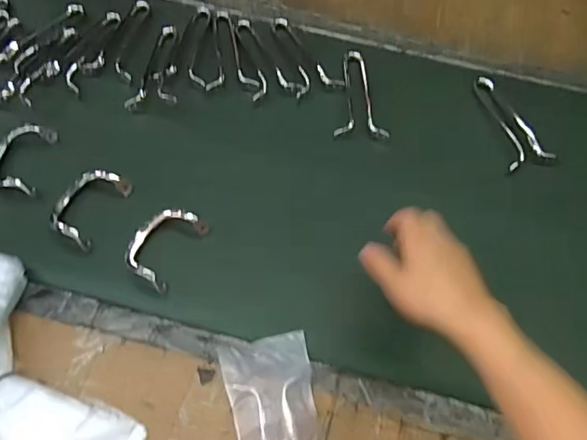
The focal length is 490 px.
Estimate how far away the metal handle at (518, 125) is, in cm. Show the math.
Endpoints: (477, 76), (550, 163)
Actual size ≈ 15.5 cm
Size in the image = √((550 − 477)² + (163 − 76)²) = 114 px
Depth = focal length × actual size / size in the image = 490 × 15.5 / 114 = 66.6 cm
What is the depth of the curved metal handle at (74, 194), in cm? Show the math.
Endpoints: (113, 172), (65, 240)
Actual size ≈ 9.7 cm
Size in the image = √((113 − 65)² + (240 − 172)²) = 83 px
Depth = focal length × actual size / size in the image = 490 × 9.7 / 83 = 57.3 cm
